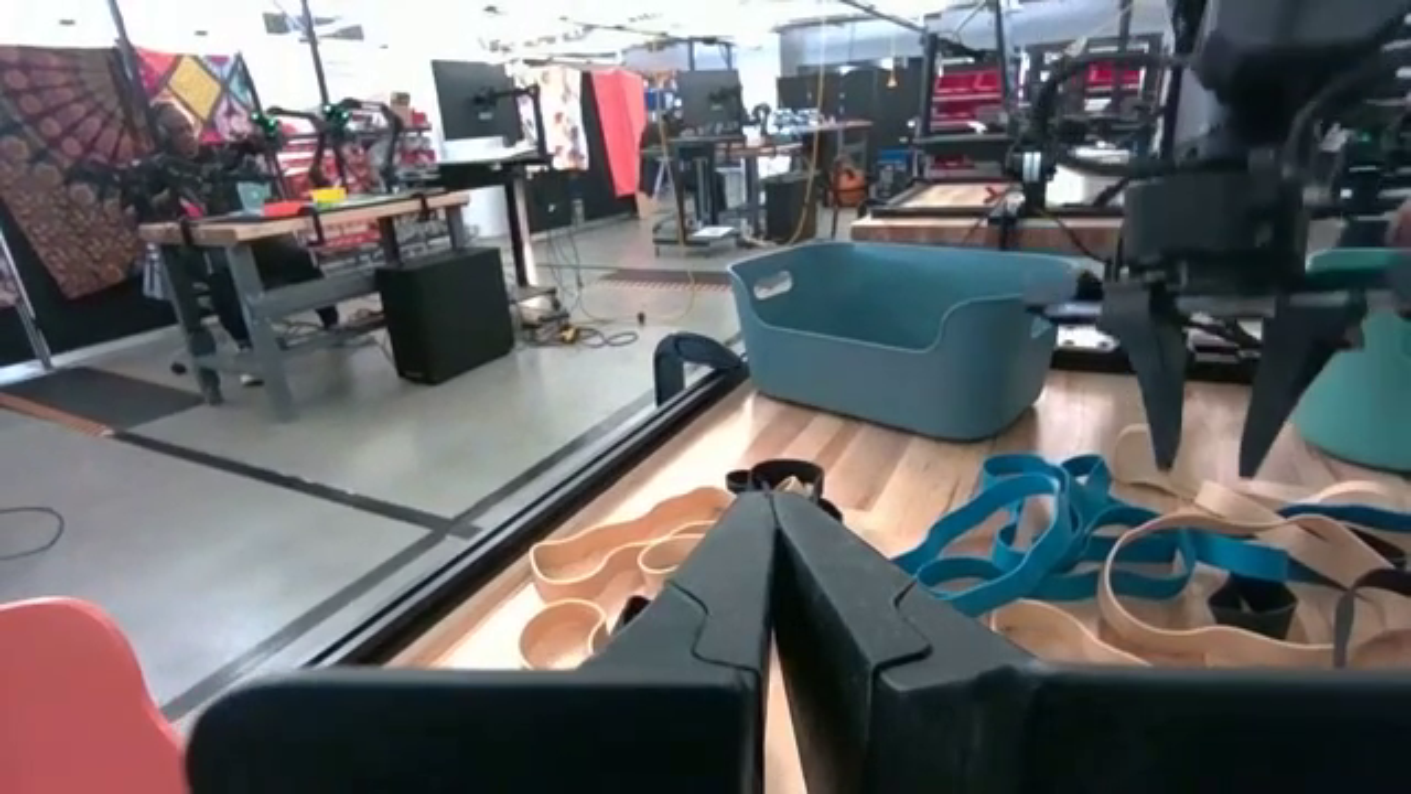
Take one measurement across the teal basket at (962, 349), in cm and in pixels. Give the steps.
Physical size ≈ 25.3 cm
Edge pixels: (744, 332), (1052, 349)
Size in pixels = √((1052 - 744)² + (349 - 332)²) = 308 px
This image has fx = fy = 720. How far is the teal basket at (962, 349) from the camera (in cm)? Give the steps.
Distance = focal length · physical size / size in pixels = 720 · 25.3 / 308 = 59.1 cm
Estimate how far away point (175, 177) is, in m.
3.112
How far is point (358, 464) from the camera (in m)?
2.751
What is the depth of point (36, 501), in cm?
258.3
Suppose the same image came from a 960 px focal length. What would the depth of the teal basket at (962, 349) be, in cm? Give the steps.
Distance = focal length · physical size / size in pixels = 960 · 25.3 / 308 = 78.9 cm
